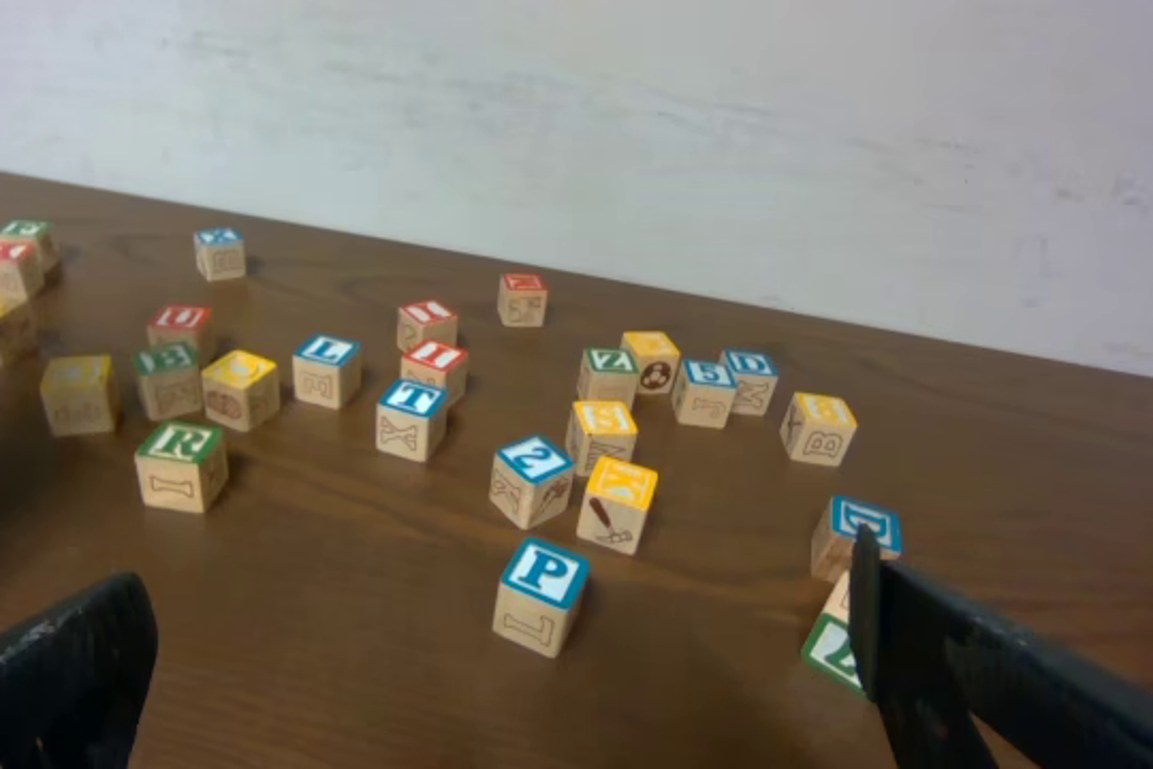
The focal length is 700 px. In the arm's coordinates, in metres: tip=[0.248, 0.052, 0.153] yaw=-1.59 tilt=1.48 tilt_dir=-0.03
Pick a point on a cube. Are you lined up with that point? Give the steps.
Cube: at (543, 577)
Where the gripper would land if lowered vertically: below the image
Gap right in the image ≈ 0.028 m
Gap up in the image ≈ 0.136 m
Image right, in the arm's axes = (cos(yaw), sin(yaw)) = (cos(-1.59), sin(-1.59)) = (-0.019, -1.000)
Image up, in the arm's axes = (-sin(yaw), cos(yaw)) = (1.000, -0.019)
Move = gap right × image right + gap up × image up = 0.028 × (-0.019, -1.000) + 0.136 × (1.000, -0.019) = (0.135, -0.031) m
New position = tip + move = (0.248, 0.052) + (0.135, -0.031) = (0.383, 0.021) m
Distance to move = √(0.135² + (-0.031)²) = 0.139 m
Lined up (within 0.02 m)? 0.139 ≥ 0.02, so no
